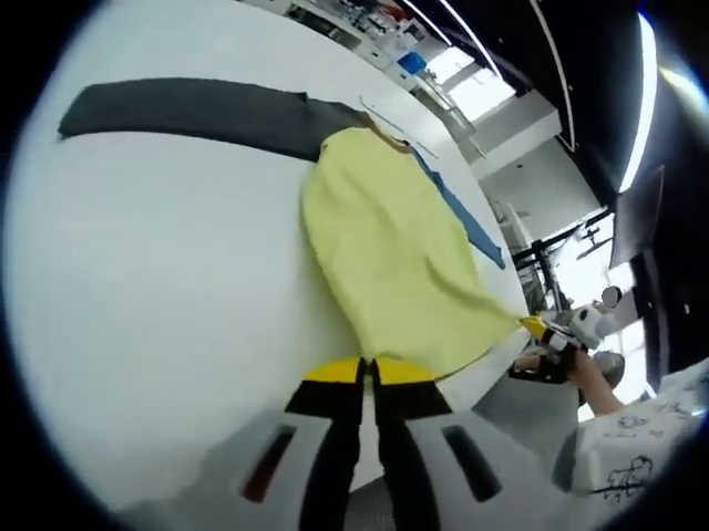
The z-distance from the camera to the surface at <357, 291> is 18.5 centimeters.
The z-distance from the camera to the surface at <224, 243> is 14.1 centimeters.
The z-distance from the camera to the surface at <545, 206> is 371.8 centimeters.
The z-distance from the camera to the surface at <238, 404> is 10.5 centimeters.
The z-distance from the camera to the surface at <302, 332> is 15.6 centimeters.
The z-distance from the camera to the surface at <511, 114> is 317.1 centimeters.
